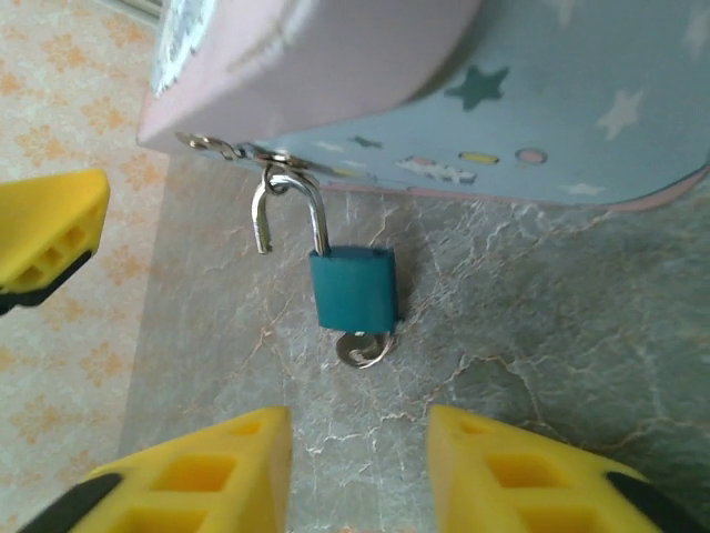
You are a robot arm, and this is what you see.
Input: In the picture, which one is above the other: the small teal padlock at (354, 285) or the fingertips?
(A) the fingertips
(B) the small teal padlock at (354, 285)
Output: B
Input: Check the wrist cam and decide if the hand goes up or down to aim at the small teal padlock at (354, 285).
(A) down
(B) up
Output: B
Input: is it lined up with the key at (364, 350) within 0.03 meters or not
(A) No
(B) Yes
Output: B
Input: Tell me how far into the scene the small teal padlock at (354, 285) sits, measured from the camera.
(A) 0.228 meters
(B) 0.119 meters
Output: B
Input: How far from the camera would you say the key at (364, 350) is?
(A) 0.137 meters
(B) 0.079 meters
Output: A
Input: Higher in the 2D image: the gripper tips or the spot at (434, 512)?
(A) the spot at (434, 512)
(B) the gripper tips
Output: B
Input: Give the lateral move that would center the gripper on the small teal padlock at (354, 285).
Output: 0.002 meters to the left.
